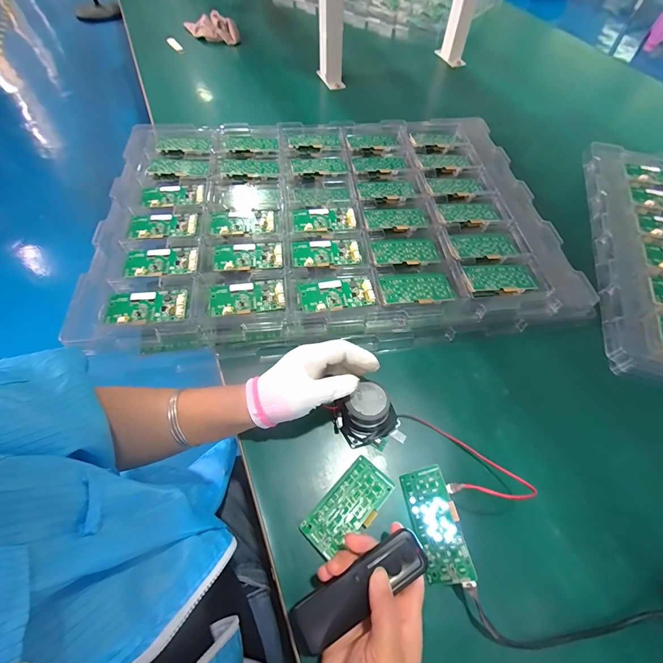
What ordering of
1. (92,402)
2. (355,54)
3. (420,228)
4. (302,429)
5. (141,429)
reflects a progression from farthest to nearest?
(355,54), (420,228), (302,429), (141,429), (92,402)

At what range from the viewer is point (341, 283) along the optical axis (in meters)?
0.452

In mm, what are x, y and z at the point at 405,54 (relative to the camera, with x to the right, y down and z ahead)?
(190, -710, 856)

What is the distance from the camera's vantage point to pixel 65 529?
19.9 centimetres

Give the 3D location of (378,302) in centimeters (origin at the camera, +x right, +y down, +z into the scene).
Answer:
(6.0, -3.7, 42.8)

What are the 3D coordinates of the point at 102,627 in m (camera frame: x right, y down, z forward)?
(-0.127, 0.165, 0.186)

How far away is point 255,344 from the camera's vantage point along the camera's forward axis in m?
0.420

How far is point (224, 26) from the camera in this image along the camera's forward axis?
903 millimetres

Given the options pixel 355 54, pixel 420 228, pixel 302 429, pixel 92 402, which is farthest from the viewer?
pixel 355 54

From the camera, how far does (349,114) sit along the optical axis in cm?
85.2

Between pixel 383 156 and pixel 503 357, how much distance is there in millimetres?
408

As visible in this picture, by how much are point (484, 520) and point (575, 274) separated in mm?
347

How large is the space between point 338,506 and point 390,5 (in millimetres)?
1430

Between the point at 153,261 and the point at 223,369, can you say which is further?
the point at 153,261

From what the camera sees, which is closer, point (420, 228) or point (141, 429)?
point (141, 429)

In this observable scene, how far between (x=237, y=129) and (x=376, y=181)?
28.0 centimetres

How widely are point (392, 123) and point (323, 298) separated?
0.443 meters

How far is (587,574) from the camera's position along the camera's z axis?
1.030 ft

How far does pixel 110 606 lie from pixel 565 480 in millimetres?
416

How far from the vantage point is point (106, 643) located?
0.598ft

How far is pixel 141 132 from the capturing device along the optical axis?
594 millimetres

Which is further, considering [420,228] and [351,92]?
[351,92]

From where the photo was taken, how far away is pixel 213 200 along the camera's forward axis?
0.519 m
